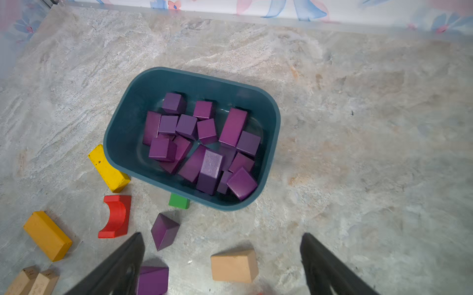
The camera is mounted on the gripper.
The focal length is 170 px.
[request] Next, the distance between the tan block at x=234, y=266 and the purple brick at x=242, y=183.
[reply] I'd say 10.3 cm.
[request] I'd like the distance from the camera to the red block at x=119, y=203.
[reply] It's 26.4 cm away.
